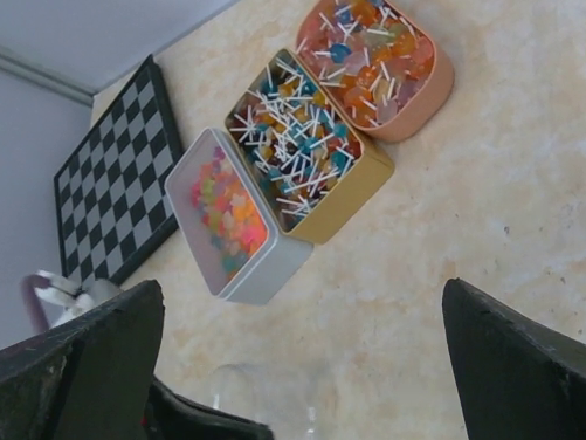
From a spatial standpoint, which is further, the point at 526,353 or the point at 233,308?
the point at 233,308

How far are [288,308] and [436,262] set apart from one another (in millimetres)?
169

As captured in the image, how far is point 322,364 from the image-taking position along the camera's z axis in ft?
1.555

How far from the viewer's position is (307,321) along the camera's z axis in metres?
0.499

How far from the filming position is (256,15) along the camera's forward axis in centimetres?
68.2

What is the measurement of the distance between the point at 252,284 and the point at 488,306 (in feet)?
1.326

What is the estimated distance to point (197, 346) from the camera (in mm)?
599

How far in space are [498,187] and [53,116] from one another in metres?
0.851

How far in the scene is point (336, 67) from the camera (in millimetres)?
506

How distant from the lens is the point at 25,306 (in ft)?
2.818

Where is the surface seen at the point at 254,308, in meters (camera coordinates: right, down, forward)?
(-0.041, 0.096, 0.552)

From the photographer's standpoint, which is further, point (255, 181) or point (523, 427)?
point (255, 181)

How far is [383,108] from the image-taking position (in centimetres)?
45.2

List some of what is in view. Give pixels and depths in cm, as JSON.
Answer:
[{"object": "white tin", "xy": [270, 274], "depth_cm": 50.7}, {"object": "candies", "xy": [222, 206], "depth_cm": 59.9}, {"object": "gold tin", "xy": [352, 198], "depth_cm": 47.3}, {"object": "copper tin", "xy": [422, 91], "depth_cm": 42.3}]

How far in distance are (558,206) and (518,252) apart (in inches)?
1.74

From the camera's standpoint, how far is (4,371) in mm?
82

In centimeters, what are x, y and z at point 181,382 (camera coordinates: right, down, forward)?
(-13.0, 19.1, 60.3)

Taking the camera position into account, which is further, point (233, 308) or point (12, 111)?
point (12, 111)
